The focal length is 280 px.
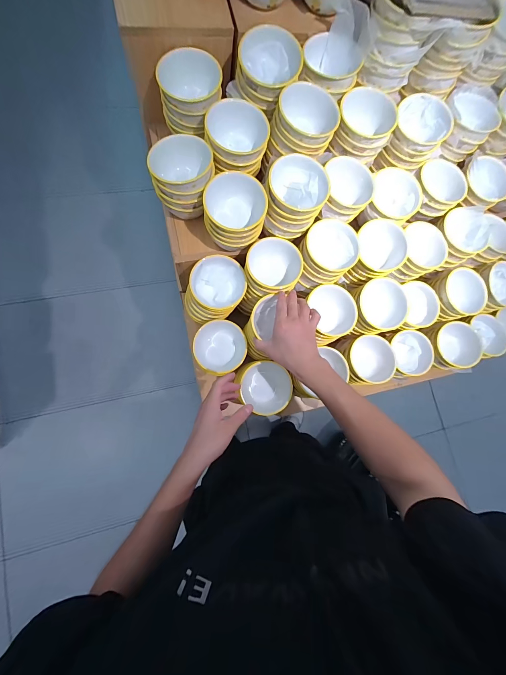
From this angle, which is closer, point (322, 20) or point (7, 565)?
point (322, 20)

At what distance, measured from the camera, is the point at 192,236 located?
61.2cm

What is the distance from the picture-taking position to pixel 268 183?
52.0 centimetres

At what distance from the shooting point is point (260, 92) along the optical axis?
525 mm

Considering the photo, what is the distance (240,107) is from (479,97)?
1.774 ft

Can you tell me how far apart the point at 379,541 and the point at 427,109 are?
2.662 feet

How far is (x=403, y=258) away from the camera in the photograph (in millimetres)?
617

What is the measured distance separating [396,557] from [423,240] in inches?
24.64

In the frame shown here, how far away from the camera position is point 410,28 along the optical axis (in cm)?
48.6

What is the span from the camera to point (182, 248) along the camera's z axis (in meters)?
0.60

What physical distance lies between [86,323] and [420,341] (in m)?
1.58

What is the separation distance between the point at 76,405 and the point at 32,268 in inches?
32.38

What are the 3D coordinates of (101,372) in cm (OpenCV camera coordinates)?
(-82.4, 19.1, 152.3)

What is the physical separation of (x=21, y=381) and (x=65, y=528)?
2.610ft

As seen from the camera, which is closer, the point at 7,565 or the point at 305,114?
the point at 305,114

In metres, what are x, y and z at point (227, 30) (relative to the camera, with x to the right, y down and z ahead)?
(-0.048, -0.569, 0.519)

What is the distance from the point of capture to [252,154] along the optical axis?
538 mm

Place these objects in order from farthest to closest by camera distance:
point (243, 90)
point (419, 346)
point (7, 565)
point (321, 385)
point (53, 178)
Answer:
point (53, 178) → point (7, 565) → point (419, 346) → point (243, 90) → point (321, 385)

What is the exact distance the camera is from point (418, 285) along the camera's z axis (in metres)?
0.73

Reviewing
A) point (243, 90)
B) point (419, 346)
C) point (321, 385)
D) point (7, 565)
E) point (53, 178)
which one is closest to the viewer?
point (321, 385)

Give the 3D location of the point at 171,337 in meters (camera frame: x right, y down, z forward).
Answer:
(-0.435, -0.001, 1.496)

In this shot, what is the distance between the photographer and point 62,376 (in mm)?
1512

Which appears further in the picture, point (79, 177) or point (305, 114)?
point (79, 177)
